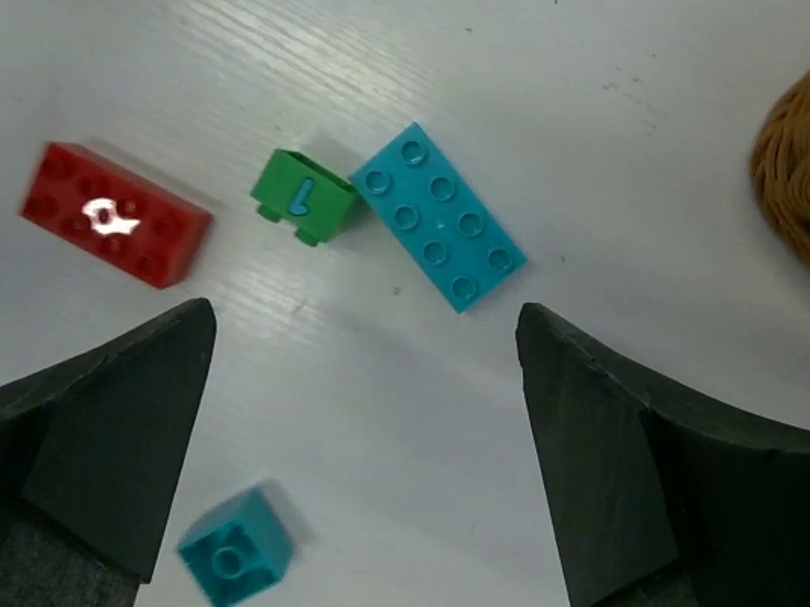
If the green brick at (x=303, y=200) and the teal brick at (x=436, y=238) were both pushed leftward across the camera's view, which of the teal brick at (x=436, y=238) or the green brick at (x=303, y=200) would be in the lead? -> The green brick.
Is it wrong to say that the green brick at (x=303, y=200) sits right of the teal brick at (x=436, y=238) from the camera's point of view? -> Yes.
